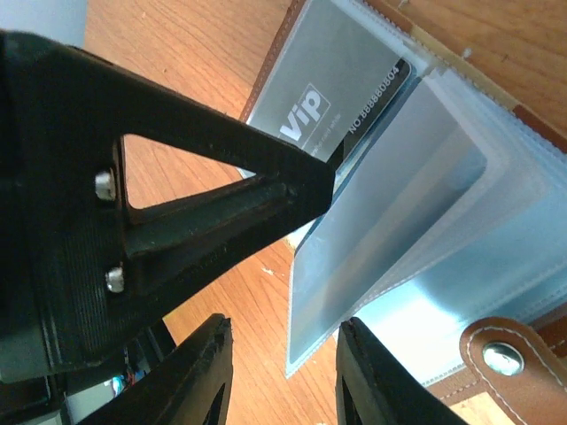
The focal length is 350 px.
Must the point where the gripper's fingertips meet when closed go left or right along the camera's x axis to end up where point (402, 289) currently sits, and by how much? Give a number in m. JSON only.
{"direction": "right", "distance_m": 0.040}

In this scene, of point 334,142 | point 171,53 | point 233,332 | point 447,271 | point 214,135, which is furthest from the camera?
point 171,53

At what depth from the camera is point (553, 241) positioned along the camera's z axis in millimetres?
87

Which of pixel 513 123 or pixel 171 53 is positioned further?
pixel 171 53

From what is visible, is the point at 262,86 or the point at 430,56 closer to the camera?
the point at 430,56

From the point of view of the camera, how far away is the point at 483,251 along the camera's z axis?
0.10 metres

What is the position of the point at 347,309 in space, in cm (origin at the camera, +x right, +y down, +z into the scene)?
(2.1, 3.2, 11.4)

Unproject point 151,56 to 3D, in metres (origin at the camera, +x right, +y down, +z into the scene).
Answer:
(-0.099, -0.117, 0.261)

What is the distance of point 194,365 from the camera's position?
0.06 meters

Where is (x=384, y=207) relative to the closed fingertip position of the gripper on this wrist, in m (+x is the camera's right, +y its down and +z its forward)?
(0.031, -0.034, 0.017)

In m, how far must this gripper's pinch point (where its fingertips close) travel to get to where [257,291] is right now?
0.10

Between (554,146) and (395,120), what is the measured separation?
4.4cm

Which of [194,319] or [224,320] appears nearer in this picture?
[224,320]

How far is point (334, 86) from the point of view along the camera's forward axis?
0.13m

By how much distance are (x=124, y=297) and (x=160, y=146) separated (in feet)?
0.67

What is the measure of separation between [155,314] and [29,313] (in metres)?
0.03

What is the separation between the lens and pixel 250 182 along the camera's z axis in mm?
112

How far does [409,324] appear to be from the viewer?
0.12 metres

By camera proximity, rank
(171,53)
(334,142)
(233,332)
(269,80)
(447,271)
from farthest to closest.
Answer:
(171,53) → (233,332) → (269,80) → (334,142) → (447,271)

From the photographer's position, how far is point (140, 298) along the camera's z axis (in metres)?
0.08

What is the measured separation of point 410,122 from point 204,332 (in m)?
0.09

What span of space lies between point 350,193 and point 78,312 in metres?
0.09

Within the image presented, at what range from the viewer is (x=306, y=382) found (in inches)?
6.89

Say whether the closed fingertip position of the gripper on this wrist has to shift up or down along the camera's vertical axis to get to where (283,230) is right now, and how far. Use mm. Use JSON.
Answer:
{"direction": "up", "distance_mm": 27}

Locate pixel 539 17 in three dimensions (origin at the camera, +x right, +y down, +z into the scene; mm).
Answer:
(70, -53, 95)

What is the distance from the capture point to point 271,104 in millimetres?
159

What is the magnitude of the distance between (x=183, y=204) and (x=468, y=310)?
0.10 m
